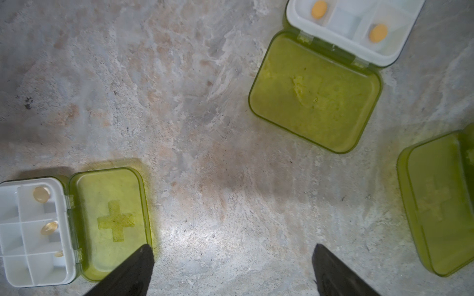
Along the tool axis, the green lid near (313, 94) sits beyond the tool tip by 3.8 in.
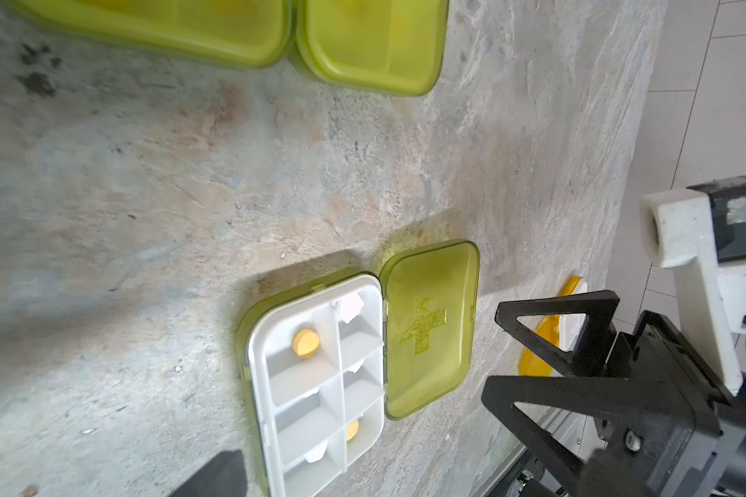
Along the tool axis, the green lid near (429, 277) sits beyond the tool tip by 4.8 in.
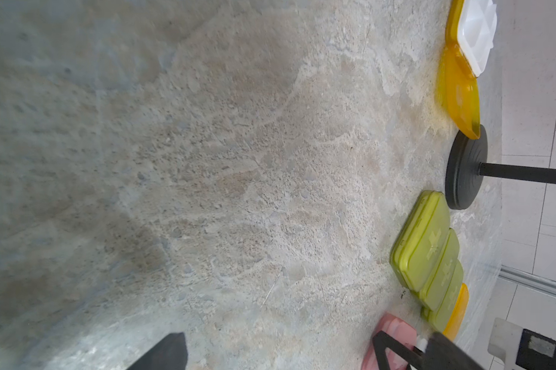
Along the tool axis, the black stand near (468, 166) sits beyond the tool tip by 9.5 in.
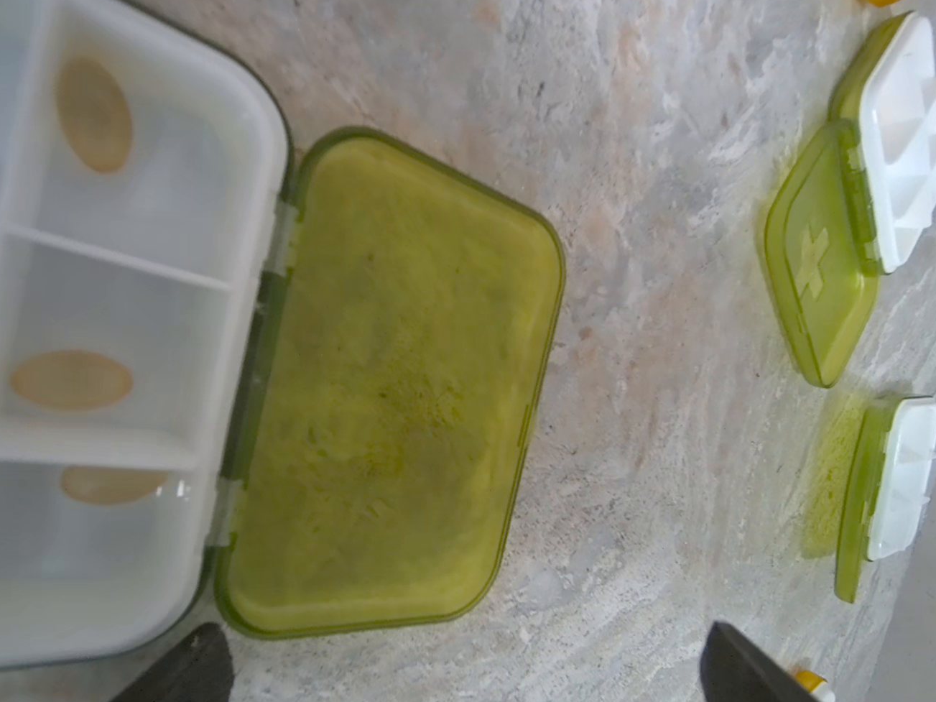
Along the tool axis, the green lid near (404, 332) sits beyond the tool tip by 1.8 in.
